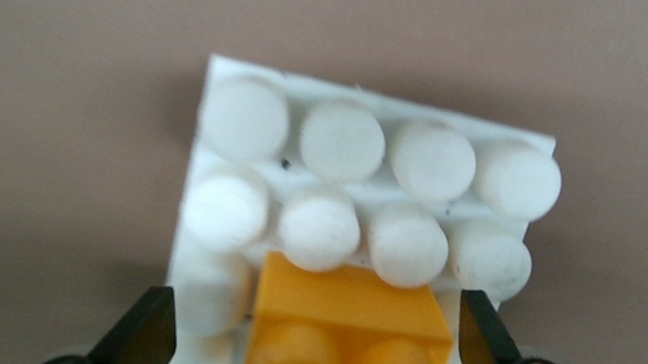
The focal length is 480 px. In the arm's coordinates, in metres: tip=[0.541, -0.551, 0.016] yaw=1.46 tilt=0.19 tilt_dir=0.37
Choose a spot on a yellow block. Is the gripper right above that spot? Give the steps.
Yellow block: at (346, 323)
Where the gripper would land: (319, 299)
Error right in the picture ≈ 0.008 m
Error up in the picture ≈ 0.004 m
Picture right, in the arm's axes = (cos(yaw), sin(yaw)) = (cos(1.46), sin(1.46)) = (0.111, 0.994)
Picture up, in the arm's axes = (-sin(yaw), cos(yaw)) = (-0.994, 0.111)
Move = error right · picture right + error up · picture up = 0.008 · (0.111, 0.994) + 0.004 · (-0.994, 0.111) = (-0.003, 0.008) m
Target = tip + move = (0.541, -0.551) + (-0.003, 0.008) = (0.538, -0.543) m
Distance to move = √((-0.003)² + 0.008²) = 0.009 m
Lined up (within 0.02 m)? 0.009 < 0.02, so yes
